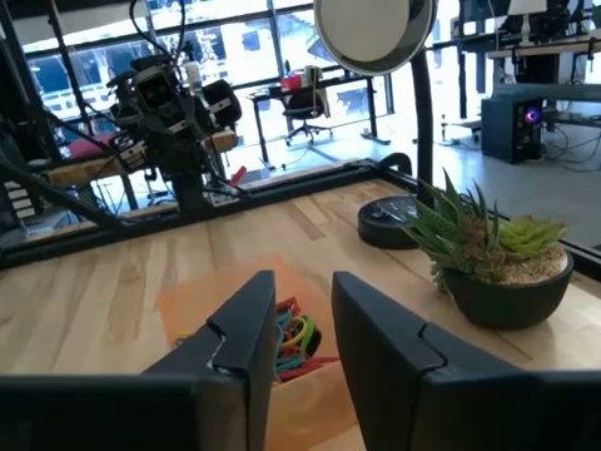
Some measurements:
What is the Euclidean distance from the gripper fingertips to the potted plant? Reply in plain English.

Straight-line range from the fingertips to the potted plant: 28.3 cm.

